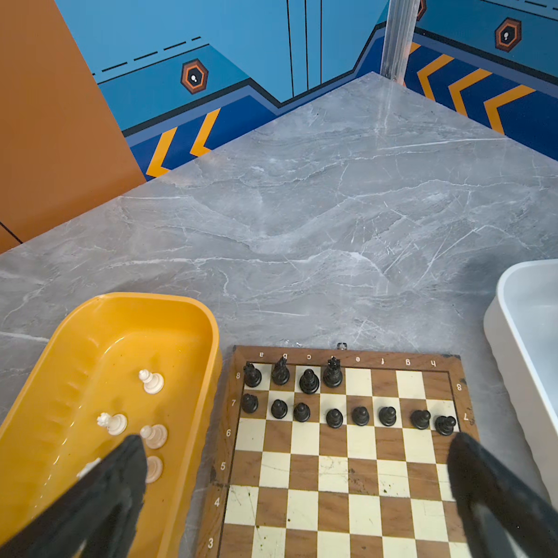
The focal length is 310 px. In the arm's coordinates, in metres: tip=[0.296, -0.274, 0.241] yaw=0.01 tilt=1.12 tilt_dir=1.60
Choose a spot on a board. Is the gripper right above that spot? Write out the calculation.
Board: at (314, 489)
Going straight down, the gripper lands at: (303, 503)
Error right in the image ≈ 0.009 m
Error up in the image ≈ 0.009 m
Image right, in the arm's axes = (cos(yaw), sin(yaw)) = (cos(0.01), sin(0.01)) = (1.000, 0.010)
Image up, in the arm's axes = (-sin(yaw), cos(yaw)) = (-0.010, 1.000)
Move = error right * image right + error up * image up = 0.009 * (1.000, 0.010) + 0.009 * (-0.010, 1.000) = (0.009, 0.009) m
New position = tip + move = (0.296, -0.274) + (0.009, 0.009) = (0.305, -0.265) m
Distance to move = sqrt(0.009^2 + 0.009^2) = 0.013 m
Lined up (within 0.02 m)? 0.013 < 0.02, so yes
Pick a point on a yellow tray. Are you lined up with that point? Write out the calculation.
Yellow tray: at (128, 332)
Going straight down, the gripper lands at: (303, 503)
Error right in the image ≈ -0.198 m
Error up in the image ≈ 0.155 m
Image right, in the arm's axes = (cos(yaw), sin(yaw)) = (cos(0.01), sin(0.01)) = (1.000, 0.010)
Image up, in the arm's axes = (-sin(yaw), cos(yaw)) = (-0.010, 1.000)
Move = error right * image right + error up * image up = -0.198 * (1.000, 0.010) + 0.155 * (-0.010, 1.000) = (-0.200, 0.153) m
New position = tip + move = (0.296, -0.274) + (-0.200, 0.153) = (0.096, -0.121) m
Distance to move = sqrt((-0.200)^2 + 0.153^2) = 0.252 m
Lined up (within 0.02 m)? 0.252 >= 0.02, so no
